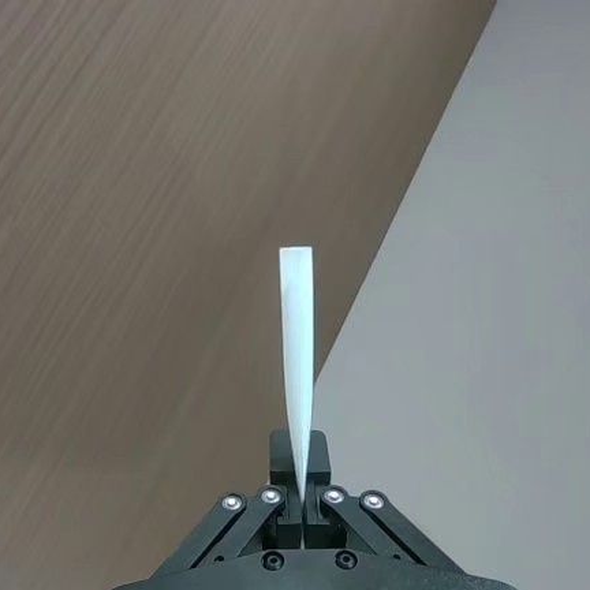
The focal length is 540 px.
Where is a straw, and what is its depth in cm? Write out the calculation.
Position in the image: (295, 355)
Endpoints: (296, 246), (296, 477)
Apparent size = 477 - 246 = 231 px
Actual size ~ 6.9 cm
Distance from the camera = focal length * actual size / apparent size = 540 * 6.9 / 231 = 16.1 cm
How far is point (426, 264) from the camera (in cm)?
73.7
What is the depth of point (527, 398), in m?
0.631
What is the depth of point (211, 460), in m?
0.609
